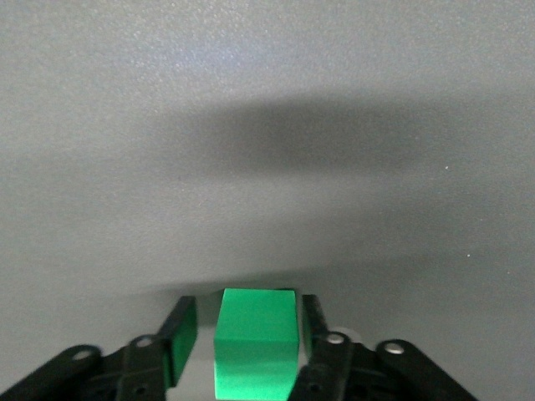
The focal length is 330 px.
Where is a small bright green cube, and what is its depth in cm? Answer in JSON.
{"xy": [255, 342], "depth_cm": 13.1}
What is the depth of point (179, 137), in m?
0.135
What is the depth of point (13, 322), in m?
0.169
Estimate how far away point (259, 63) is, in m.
0.125
